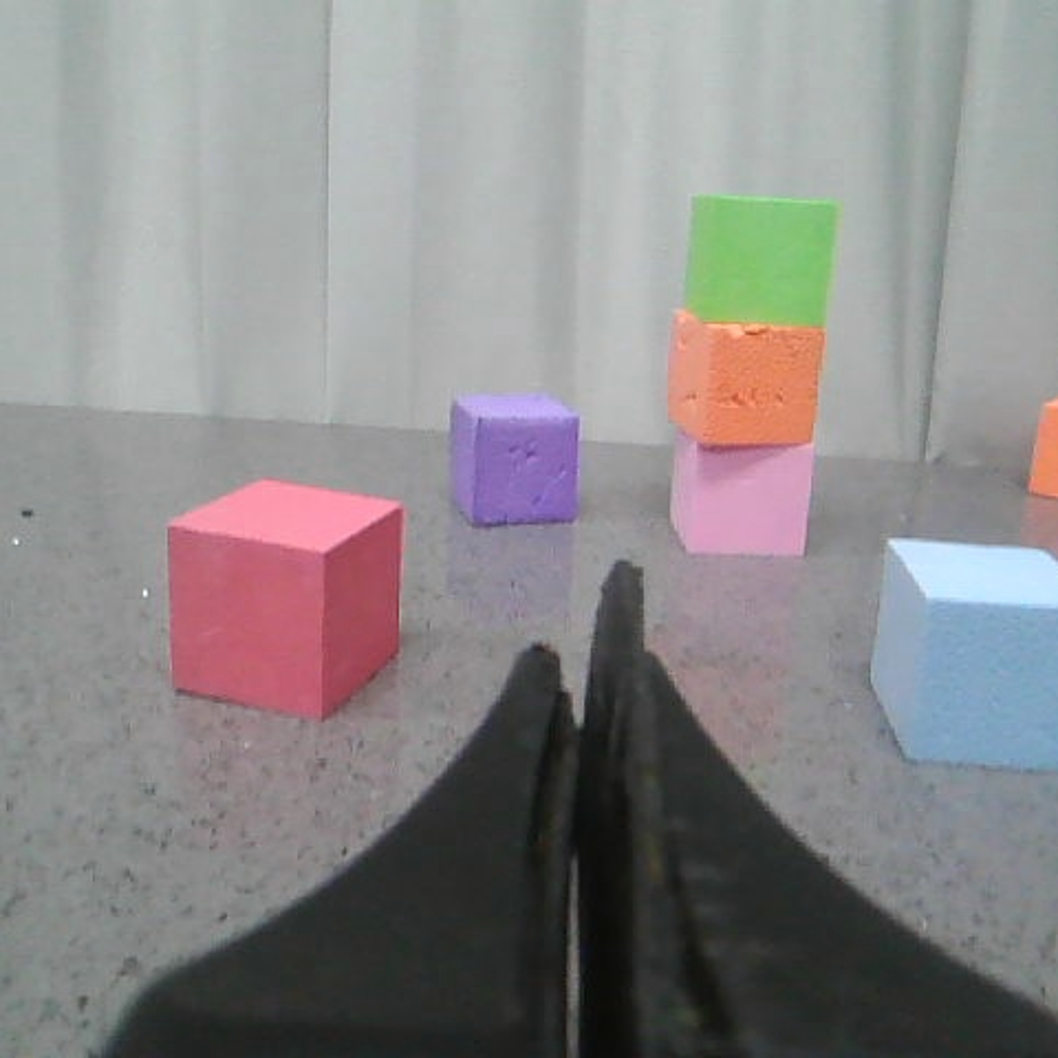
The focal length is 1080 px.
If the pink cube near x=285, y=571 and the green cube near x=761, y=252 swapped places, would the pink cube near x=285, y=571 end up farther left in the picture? No
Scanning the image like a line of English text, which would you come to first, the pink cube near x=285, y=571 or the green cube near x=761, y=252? The pink cube
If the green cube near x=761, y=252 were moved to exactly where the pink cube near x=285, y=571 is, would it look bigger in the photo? Yes
